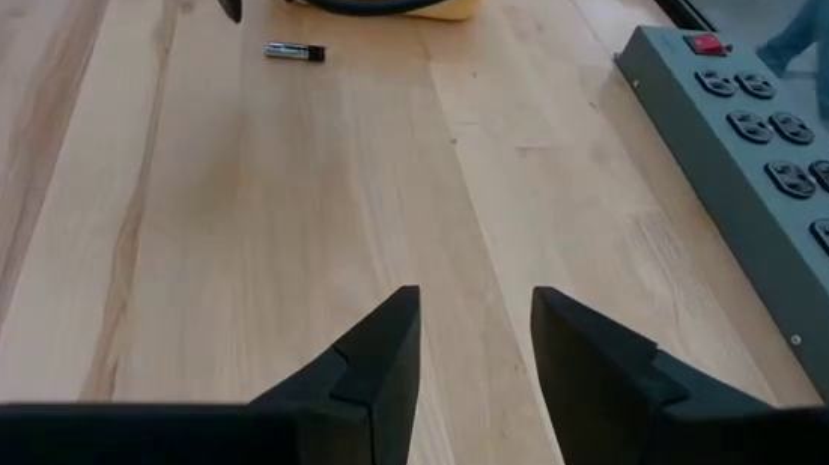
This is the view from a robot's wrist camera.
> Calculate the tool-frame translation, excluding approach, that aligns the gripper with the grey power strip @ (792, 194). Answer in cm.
Right: 22.0 cm, down: 3.9 cm.
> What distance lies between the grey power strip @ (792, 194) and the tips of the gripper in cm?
30.1 cm.
